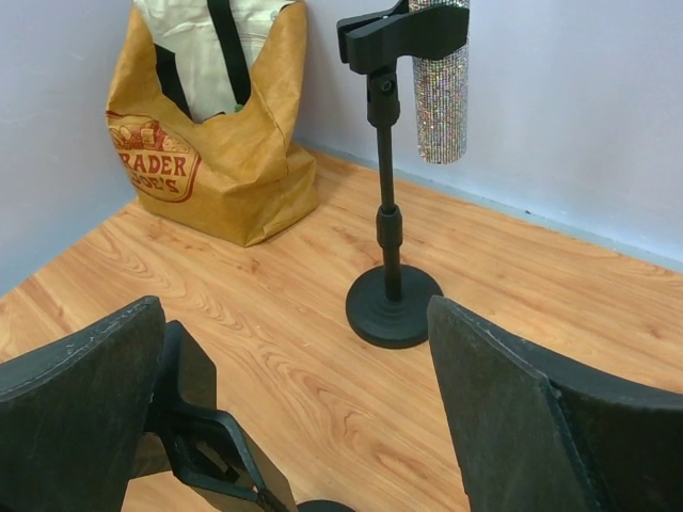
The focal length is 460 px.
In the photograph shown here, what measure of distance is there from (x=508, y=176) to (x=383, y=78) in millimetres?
343

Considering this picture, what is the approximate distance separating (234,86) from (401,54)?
46.7 cm

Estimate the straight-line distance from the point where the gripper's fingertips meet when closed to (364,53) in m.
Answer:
0.212

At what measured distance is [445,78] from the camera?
33.0 centimetres

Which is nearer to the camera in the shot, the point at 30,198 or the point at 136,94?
the point at 136,94

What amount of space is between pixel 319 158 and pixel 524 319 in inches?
15.66

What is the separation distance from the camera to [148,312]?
12.7 cm

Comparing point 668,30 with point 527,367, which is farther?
point 668,30

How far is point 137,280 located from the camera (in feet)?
1.980

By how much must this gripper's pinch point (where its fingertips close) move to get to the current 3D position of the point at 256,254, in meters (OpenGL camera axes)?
(-0.095, 0.019, -0.463)

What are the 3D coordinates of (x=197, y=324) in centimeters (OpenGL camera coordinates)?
(-17.4, -8.3, -54.1)

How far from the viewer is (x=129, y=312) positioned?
4.68 inches

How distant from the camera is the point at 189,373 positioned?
0.486 feet

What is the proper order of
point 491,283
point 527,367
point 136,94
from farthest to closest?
point 136,94, point 491,283, point 527,367

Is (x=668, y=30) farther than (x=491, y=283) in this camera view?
No

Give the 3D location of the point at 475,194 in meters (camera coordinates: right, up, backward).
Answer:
(0.183, 0.085, -0.650)

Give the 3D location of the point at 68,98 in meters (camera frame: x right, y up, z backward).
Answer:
(-0.402, 0.233, -0.635)

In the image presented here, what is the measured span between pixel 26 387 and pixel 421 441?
403 millimetres

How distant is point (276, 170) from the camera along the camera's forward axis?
0.570 m

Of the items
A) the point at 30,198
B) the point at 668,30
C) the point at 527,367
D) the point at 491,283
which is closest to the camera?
the point at 527,367

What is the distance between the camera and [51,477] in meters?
0.076

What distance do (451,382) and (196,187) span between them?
1.630 ft

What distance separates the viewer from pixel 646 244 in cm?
55.2

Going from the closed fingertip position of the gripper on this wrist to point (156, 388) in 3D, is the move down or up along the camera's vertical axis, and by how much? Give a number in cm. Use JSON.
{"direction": "down", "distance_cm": 2.4}

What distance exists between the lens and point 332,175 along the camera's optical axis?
27.85 inches

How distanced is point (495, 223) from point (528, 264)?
0.242ft

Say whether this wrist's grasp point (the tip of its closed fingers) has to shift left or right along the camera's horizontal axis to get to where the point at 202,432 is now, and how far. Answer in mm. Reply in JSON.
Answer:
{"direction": "left", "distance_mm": 22}
